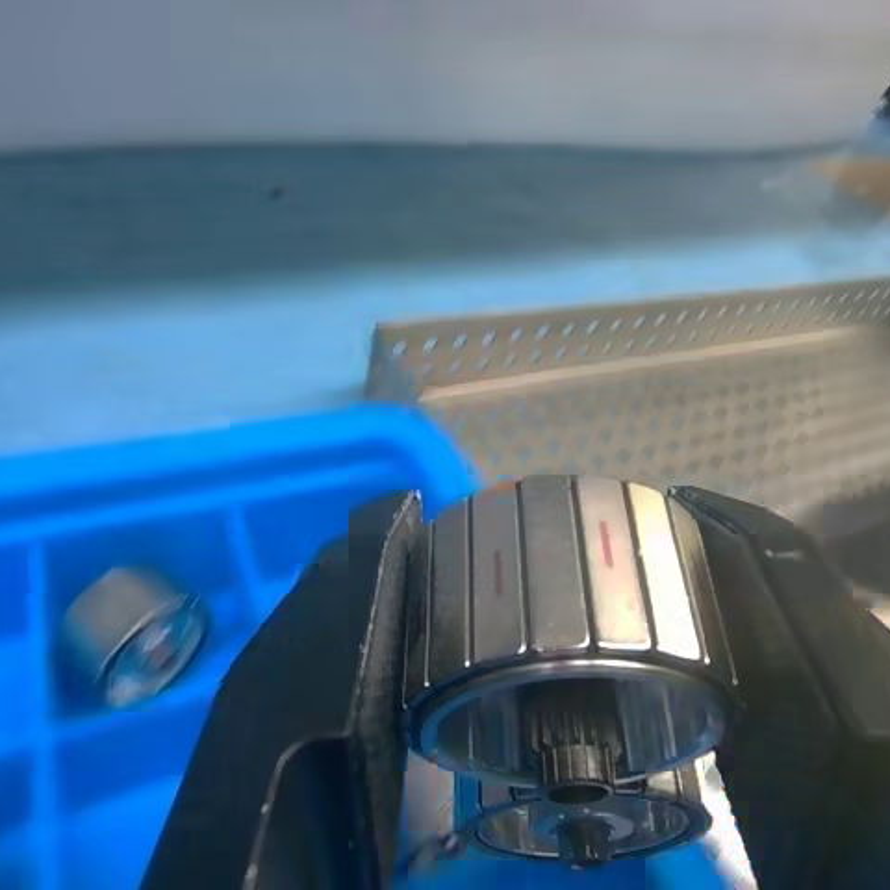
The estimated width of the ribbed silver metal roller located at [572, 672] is 3cm.
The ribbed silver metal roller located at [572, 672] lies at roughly 7cm from the camera.
